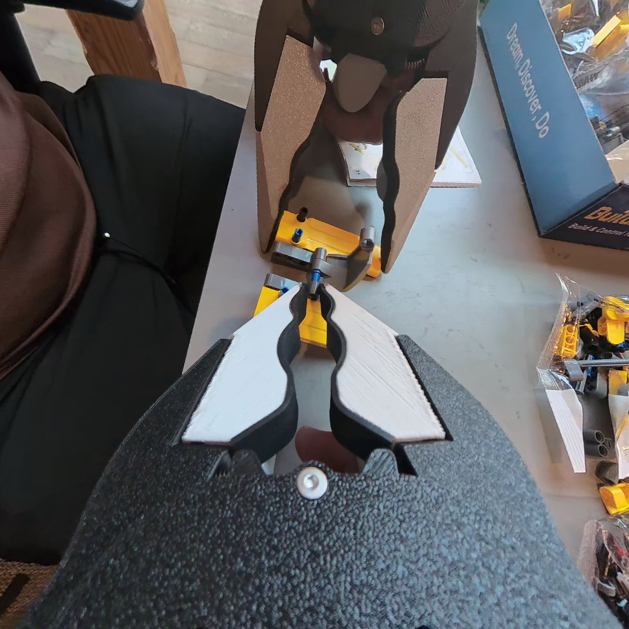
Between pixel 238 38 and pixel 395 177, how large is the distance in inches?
69.58

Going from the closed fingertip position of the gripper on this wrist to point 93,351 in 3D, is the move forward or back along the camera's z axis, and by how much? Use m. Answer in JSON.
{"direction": "forward", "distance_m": 0.064}

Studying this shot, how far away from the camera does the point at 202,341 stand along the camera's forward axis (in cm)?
14.9

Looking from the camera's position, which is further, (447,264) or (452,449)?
(447,264)

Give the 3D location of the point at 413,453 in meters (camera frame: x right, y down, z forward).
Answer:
(0.023, 0.032, 0.061)

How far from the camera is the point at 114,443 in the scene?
19.8 centimetres

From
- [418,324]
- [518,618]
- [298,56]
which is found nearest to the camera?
[518,618]

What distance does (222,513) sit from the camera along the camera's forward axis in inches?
1.86

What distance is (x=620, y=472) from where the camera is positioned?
14.3 centimetres

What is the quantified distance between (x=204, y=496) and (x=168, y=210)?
0.332 m

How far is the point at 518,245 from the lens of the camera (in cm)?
22.0

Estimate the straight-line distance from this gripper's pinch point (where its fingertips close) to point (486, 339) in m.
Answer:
0.128

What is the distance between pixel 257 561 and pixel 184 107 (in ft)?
1.423

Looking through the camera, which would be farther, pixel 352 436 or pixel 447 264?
pixel 447 264

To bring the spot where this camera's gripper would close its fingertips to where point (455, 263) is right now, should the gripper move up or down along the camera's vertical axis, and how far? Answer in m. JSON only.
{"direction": "up", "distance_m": 0.025}

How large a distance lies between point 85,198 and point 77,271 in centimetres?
7.6

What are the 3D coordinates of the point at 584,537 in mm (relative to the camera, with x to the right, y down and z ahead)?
(149, 123, 145)

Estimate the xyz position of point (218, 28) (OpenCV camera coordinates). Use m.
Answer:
(-0.470, -1.403, 1.294)

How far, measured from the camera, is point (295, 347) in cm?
10.6

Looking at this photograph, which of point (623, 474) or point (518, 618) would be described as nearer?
point (518, 618)

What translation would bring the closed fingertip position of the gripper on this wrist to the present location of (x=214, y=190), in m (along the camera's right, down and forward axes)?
(-0.124, -0.140, 0.174)

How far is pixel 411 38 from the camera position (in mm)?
120

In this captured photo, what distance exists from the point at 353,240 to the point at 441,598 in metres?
0.165

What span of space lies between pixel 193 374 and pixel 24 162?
0.777 ft

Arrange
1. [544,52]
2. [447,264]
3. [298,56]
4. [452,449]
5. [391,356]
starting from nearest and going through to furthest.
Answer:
[452,449] < [391,356] < [298,56] < [447,264] < [544,52]

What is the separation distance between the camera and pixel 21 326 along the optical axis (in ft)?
0.631

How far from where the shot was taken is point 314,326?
150 mm
